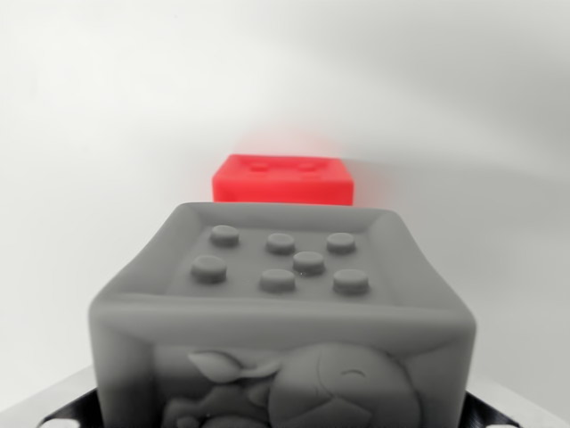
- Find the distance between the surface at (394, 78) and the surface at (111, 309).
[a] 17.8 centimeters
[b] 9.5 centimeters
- [a] 17.8 centimeters
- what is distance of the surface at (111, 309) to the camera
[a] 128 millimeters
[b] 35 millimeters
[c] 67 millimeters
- [c] 67 millimeters
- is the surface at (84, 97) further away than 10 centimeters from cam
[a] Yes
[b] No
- [a] Yes
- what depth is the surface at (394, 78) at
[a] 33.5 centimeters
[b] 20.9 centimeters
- [b] 20.9 centimeters
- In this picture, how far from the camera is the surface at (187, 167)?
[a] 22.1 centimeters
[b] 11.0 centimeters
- [a] 22.1 centimeters
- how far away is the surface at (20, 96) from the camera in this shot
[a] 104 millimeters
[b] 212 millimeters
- [b] 212 millimeters
